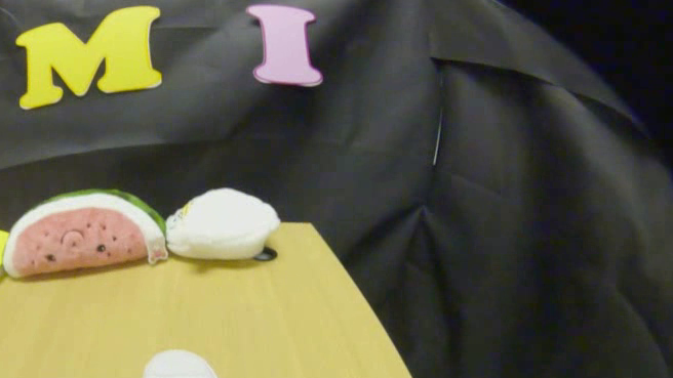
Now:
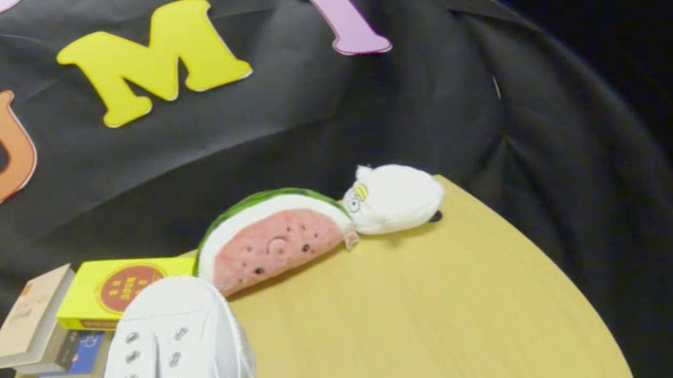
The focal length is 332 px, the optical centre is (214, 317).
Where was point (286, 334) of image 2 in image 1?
[31, 321]
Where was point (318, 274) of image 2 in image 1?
[110, 279]
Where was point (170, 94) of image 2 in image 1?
[80, 90]
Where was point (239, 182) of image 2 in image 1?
[104, 185]
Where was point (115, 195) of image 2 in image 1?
[0, 169]
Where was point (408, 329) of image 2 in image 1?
[135, 348]
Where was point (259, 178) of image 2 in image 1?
[123, 185]
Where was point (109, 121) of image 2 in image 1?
[23, 102]
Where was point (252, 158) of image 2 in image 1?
[125, 164]
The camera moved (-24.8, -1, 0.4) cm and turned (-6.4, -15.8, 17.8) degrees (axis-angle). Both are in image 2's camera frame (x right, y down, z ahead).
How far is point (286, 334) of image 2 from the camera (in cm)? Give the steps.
Match in image 1: (31, 321)
Lens distortion: too large to triangulate
Depth by eye ≈ 49.9 cm
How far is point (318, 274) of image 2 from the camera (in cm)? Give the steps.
Match in image 1: (110, 279)
Lens distortion: too large to triangulate
Depth by eye ≈ 56.2 cm
